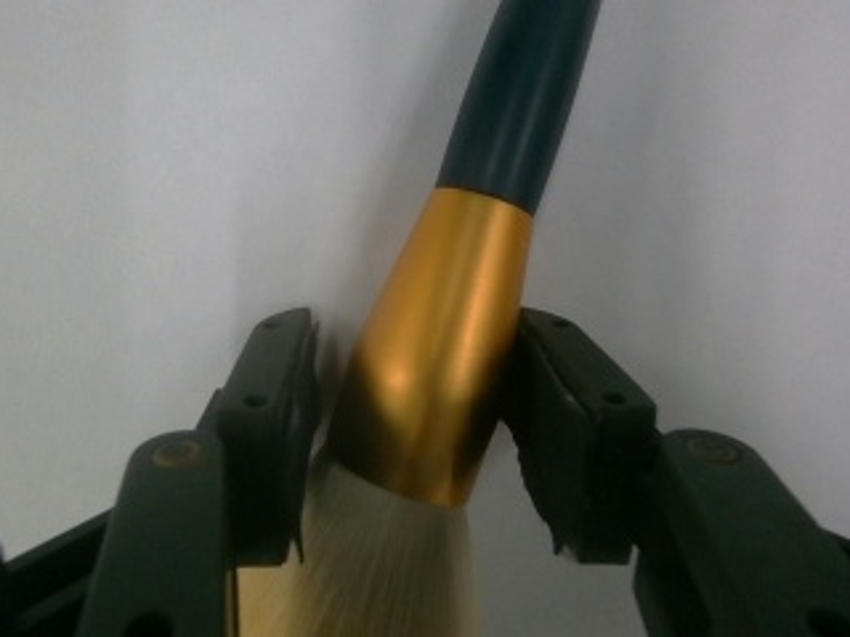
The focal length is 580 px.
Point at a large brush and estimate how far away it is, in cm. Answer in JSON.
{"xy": [381, 582], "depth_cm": 6.9}
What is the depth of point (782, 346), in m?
0.110
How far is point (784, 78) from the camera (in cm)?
10.4
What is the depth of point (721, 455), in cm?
6.2
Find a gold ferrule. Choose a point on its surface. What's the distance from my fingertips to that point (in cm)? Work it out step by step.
Where the fingertips would meet: pixel (405, 357), depth ≈ 11.4 cm
Gold ferrule: pixel (413, 418), depth ≈ 7.5 cm
Forward = object depth - fingertip depth = 7.5 - 11.4 = -3.9 cm
Right of the fingertips ≈ -0.2 cm
Down from the fingertips ≈ 0.5 cm
Total distance = √(forward² + right² + down²) = √((-3.9)² + (-0.2)² + 0.5²) = 3.9 cm
